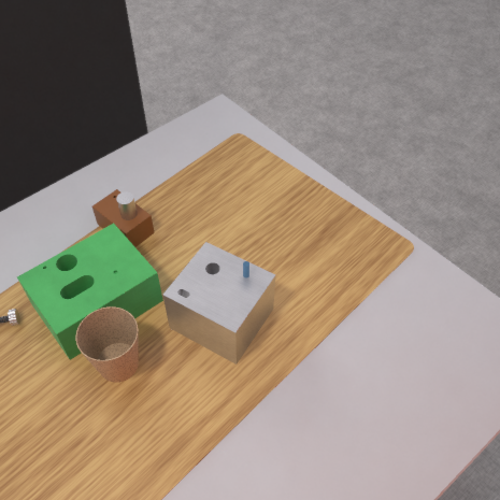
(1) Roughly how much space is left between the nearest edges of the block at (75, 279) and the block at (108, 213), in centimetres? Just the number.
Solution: 0.9
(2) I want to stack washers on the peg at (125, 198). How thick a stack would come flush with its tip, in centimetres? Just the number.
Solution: 3.0
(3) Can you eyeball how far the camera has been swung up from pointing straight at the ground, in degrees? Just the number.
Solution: 38
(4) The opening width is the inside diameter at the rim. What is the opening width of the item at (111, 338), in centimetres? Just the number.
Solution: 6.1
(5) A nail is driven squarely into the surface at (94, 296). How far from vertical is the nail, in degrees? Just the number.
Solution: 0
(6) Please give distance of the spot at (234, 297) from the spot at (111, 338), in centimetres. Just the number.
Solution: 14.9
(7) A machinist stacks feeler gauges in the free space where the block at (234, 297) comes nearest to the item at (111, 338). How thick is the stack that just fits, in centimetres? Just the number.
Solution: 3.9
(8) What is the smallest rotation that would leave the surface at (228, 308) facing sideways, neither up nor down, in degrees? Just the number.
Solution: 90
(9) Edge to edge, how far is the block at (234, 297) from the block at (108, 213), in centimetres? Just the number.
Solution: 10.3
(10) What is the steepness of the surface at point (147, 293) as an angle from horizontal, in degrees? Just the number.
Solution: 90
